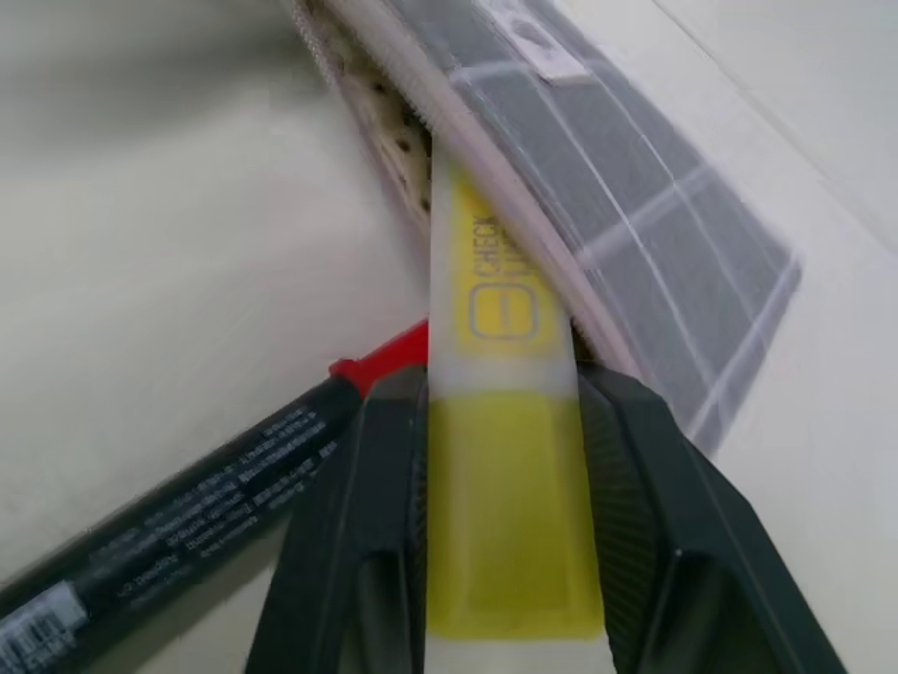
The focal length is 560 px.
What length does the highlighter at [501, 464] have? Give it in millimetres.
I'd say 63 mm.
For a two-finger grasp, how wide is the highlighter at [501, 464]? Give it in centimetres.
Around 2.3 cm across.
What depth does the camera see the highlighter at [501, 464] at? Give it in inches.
About 3.2 in.
